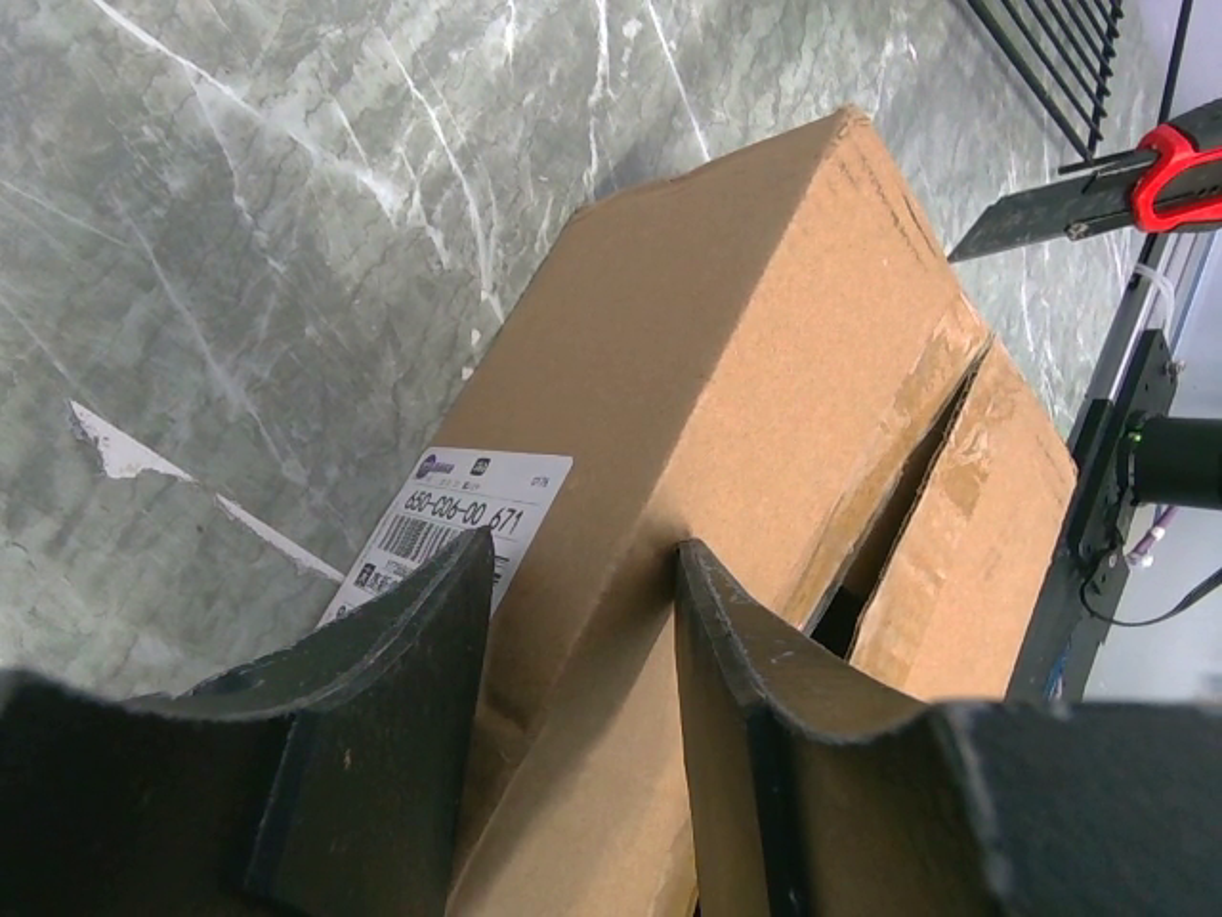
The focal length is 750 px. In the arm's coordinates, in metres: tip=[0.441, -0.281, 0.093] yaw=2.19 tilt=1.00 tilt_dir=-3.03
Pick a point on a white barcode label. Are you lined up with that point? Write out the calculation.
White barcode label: pixel (455, 491)
Going straight down, the gripper lands at: (578, 552)
Gap right in the picture ~ -0.001 m
Gap up in the picture ~ 0.008 m
Picture right, in the arm's axes = (cos(yaw), sin(yaw)) = (cos(2.19), sin(2.19)) = (-0.580, 0.814)
Picture up, in the arm's axes = (-sin(yaw), cos(yaw)) = (-0.814, -0.580)
Move = gap right * picture right + gap up * picture up = -0.001 * (-0.580, 0.814) + 0.008 * (-0.814, -0.580) = (-0.006, -0.005) m
Goal = tip + move = (0.441, -0.281) + (-0.006, -0.005) = (0.435, -0.286) m
Distance to move = sqrt((-0.006)**2 + (-0.005)**2) = 0.008 m
Lined up (within 0.02 m)? 0.008 < 0.02, so yes
